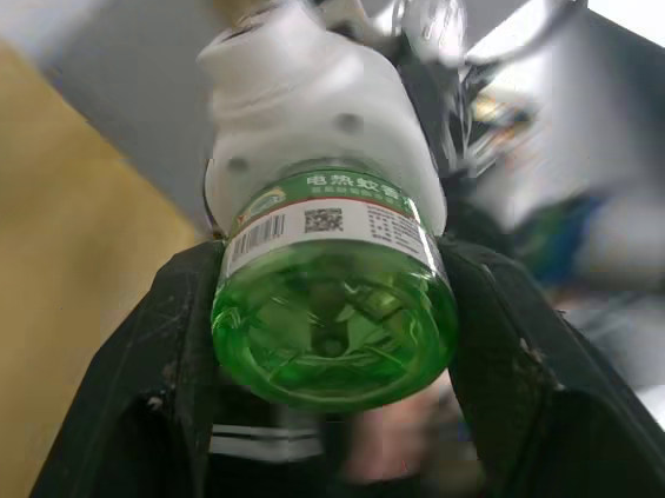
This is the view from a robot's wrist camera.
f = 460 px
Prompt: Does the small green bottle stretch wider than 3in?
A: No
B: Yes
Response: A

